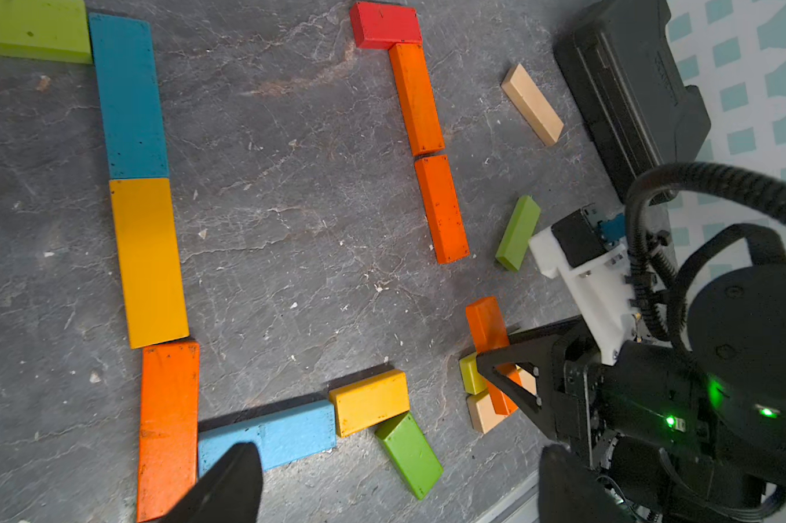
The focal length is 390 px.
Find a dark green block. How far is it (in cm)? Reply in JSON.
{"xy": [401, 437], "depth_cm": 29.9}
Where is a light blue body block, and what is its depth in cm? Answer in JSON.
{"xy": [119, 36], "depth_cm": 22.5}
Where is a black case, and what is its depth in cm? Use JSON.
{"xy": [644, 114], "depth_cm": 45.7}
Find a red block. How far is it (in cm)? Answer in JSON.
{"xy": [386, 24], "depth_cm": 32.8}
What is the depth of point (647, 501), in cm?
39.6
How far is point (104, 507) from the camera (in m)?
0.214
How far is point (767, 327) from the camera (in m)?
0.163
